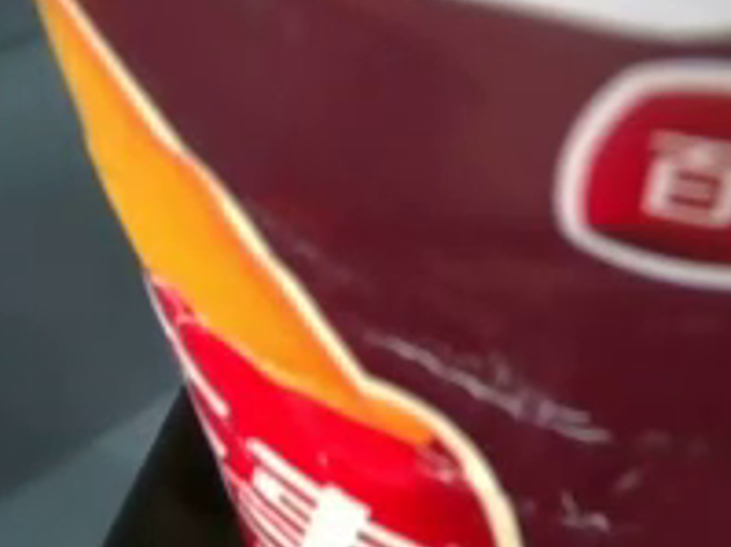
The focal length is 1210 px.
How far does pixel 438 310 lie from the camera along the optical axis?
4.4 centimetres

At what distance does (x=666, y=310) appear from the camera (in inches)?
1.65

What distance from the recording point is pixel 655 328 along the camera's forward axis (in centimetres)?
4.3

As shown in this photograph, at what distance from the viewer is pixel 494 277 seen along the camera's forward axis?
0.043m

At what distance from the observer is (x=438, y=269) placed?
4.3 cm

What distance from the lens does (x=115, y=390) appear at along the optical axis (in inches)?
13.27
